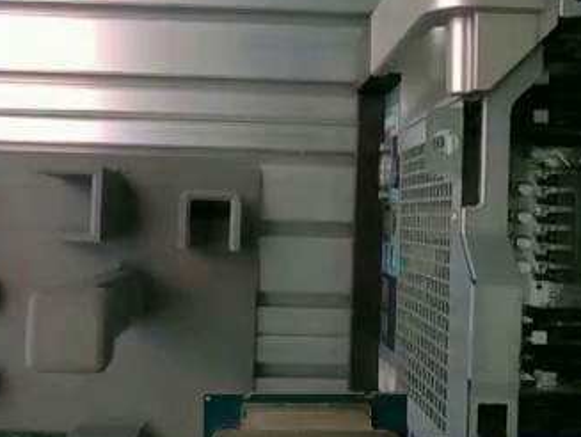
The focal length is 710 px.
- how much deeper in the frame is the spot at (212, 281) than the spot at (480, 416)
No need to be exact.
- My estimate is 0.16 metres.
- Quick one: the spot at (222, 64) or the spot at (420, 304), which is farther out from the camera?
- Looks like the spot at (222, 64).
- Find the distance between the spot at (480, 416) and the spot at (222, 64). No need to be exact.
- That's roughly 0.24 metres.
